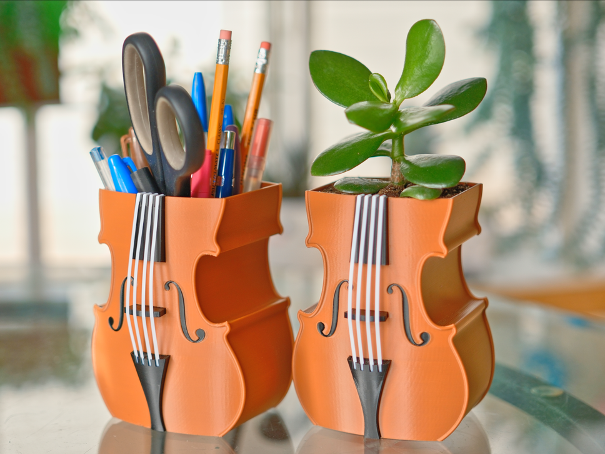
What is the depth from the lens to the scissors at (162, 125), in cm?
42.5
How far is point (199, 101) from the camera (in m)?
0.487
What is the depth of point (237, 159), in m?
0.466
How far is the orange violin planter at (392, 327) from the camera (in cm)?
44.4
